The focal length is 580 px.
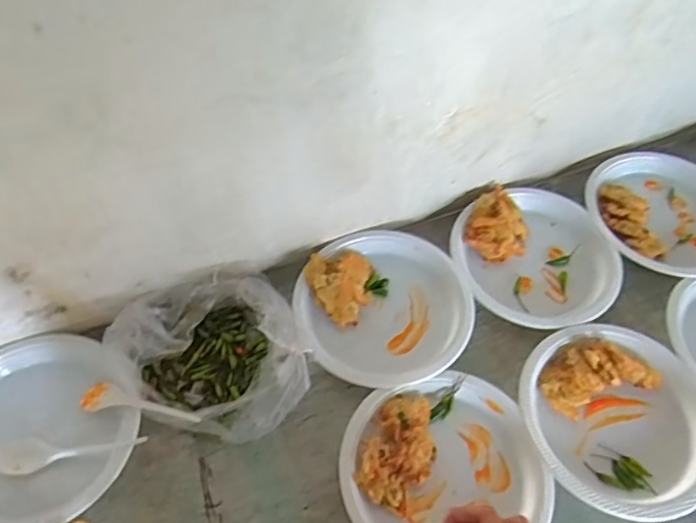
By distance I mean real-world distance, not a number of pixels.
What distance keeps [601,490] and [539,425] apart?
8.3 centimetres

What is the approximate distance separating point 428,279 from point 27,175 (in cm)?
44.9

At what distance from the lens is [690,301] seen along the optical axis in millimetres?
719

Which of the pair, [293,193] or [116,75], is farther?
[293,193]

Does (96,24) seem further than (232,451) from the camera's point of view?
No

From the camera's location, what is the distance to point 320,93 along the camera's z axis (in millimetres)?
530

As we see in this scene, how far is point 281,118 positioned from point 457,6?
185mm

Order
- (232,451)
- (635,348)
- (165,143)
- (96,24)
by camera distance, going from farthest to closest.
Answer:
(635,348) > (232,451) > (165,143) > (96,24)

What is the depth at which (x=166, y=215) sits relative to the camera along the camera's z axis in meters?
0.574

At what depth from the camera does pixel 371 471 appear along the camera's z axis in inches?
22.47

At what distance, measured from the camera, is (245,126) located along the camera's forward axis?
52.0 centimetres

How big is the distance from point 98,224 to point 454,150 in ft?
1.325

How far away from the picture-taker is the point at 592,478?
0.599 meters

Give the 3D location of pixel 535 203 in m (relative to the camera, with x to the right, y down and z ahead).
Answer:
(0.260, -0.081, 0.809)

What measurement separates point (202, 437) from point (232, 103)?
13.46 inches

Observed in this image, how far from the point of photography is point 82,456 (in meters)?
0.592

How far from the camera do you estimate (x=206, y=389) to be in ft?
2.089

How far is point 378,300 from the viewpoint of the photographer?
71.4 centimetres

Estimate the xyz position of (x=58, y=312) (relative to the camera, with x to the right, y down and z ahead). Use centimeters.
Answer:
(-31.4, 5.6, 63.1)

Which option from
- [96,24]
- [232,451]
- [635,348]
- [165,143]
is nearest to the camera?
[96,24]

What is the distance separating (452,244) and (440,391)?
19.8cm

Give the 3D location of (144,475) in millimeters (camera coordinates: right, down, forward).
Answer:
(-204, 215, 585)

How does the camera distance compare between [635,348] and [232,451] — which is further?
[635,348]
